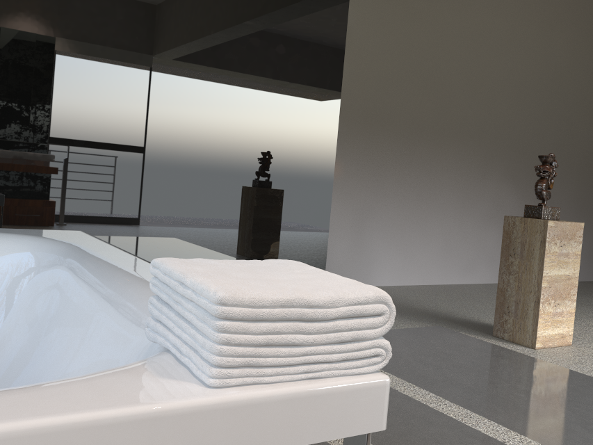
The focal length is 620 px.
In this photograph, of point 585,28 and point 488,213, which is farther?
point 585,28

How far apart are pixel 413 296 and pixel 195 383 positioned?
3.98 meters

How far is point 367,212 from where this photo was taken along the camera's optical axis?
4.89 meters

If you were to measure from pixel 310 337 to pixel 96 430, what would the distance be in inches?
12.2

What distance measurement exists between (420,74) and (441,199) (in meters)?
1.08

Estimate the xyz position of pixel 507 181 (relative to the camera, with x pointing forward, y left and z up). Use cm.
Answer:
(574, -197, 39)

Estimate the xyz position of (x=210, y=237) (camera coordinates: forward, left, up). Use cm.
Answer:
(418, 58, -10)

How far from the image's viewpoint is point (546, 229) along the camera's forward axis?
3280 mm

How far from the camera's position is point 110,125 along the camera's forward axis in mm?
3747

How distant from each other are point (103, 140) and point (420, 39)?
2.72 metres

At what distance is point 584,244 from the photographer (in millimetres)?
6494

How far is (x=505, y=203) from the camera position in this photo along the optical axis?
5.76 metres

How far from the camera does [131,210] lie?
3.88 m

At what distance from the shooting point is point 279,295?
854 mm

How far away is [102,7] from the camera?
3.65m

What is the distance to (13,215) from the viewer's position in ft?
11.5

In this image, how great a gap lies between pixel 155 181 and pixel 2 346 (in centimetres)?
205

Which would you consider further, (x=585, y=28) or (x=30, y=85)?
(x=585, y=28)

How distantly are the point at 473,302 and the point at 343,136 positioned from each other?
158cm

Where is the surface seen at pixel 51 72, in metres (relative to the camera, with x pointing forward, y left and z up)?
(3.54, 1.41, 0.86)

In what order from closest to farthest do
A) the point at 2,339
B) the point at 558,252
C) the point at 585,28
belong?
the point at 2,339 < the point at 558,252 < the point at 585,28

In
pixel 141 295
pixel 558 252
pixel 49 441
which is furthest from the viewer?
pixel 558 252

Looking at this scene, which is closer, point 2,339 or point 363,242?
point 2,339
